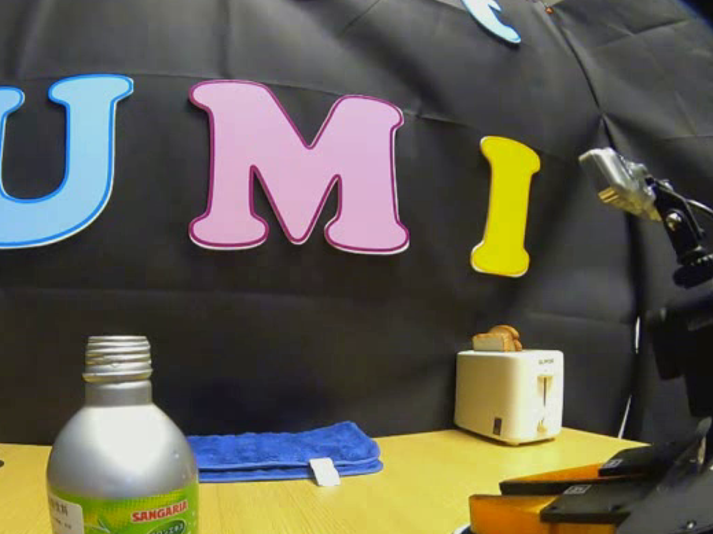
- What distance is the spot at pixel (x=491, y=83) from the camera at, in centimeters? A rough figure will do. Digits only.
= 77
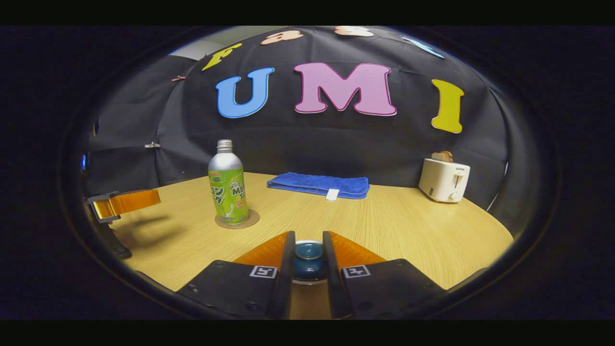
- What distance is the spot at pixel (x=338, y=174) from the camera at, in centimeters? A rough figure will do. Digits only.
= 58
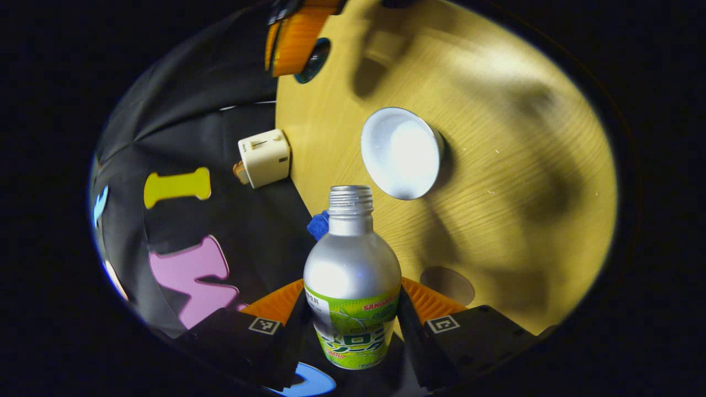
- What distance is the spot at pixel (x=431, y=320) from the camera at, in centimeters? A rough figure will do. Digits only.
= 7
